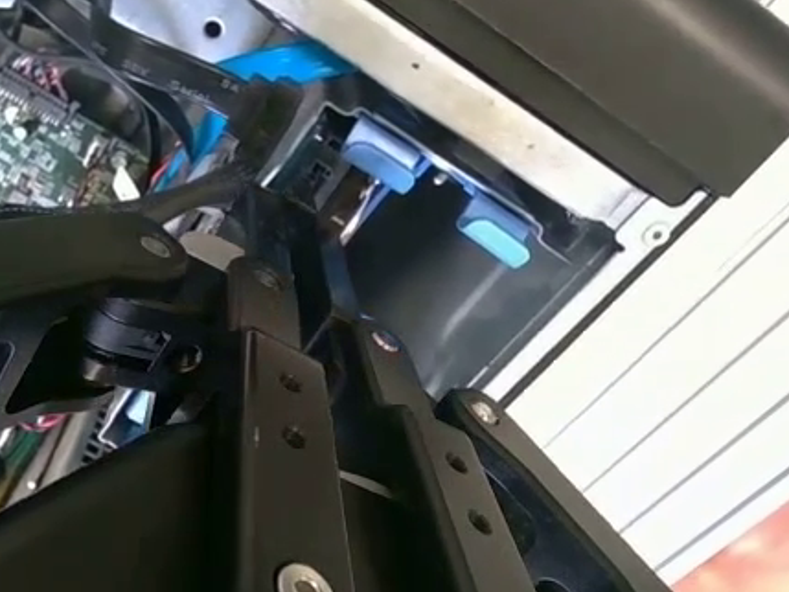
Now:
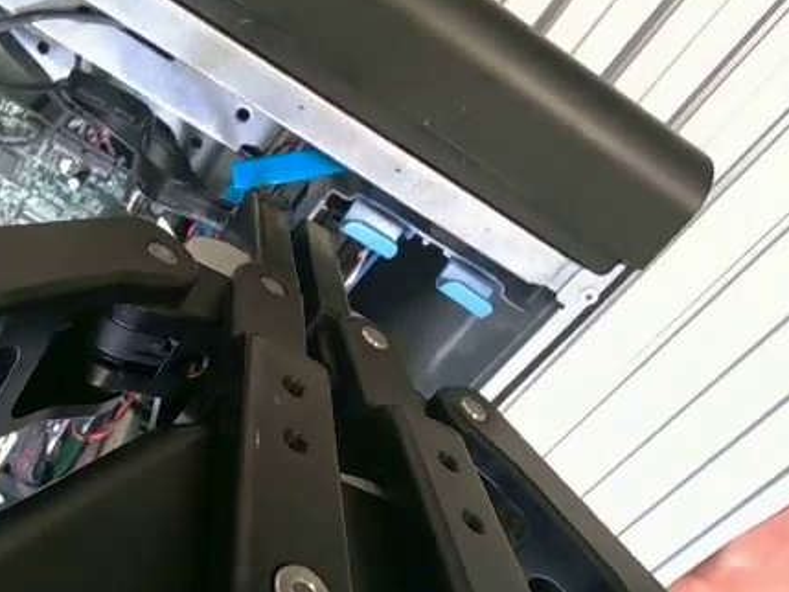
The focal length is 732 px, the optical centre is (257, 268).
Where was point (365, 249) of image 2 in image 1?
[371, 181]
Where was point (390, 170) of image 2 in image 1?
[407, 65]
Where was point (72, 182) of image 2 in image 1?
[19, 133]
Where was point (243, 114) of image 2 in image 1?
[214, 29]
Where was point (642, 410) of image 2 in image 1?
[661, 388]
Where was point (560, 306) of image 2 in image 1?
[619, 248]
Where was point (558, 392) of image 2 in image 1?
[569, 369]
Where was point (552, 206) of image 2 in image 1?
[618, 113]
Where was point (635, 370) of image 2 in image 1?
[655, 343]
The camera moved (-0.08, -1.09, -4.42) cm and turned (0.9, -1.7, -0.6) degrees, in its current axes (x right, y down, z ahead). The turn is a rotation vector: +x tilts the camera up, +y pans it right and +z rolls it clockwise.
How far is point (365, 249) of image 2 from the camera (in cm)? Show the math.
Same point in image 1: (371, 181)
Lens distortion: small
Corrected for the turn = (371, 181) rotated by (-0.9, 1.7, 0.6) degrees = (394, 194)
Parallax in y = 194 - 249 = -55 px
Pixels from centre = 194 - 268 = -74 px
Depth = (focal length * move down - pixels from centre * move ahead) / parallax = (732 * (-1.09) - (-74) * (-4.42)) / (-55) = (-797.88 - 327.08) / (-55) = -1124.96 / (-55) = 20.5 cm
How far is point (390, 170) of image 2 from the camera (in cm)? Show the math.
Same point in image 1: (407, 65)
Lens distortion: small
Corrected for the turn = (407, 65) rotated by (-0.9, 1.7, 0.6) degrees = (431, 78)
Parallax in y = 78 - 170 = -92 px
Pixels from centre = 78 - 268 = -190 px
Depth = (focal length * move down - pixels from centre * move ahead) / parallax = (732 * (-1.09) - (-190) * (-4.42)) / (-92) = (-797.88 - 839.8) / (-92) = -1637.68 / (-92) = 17.8 cm
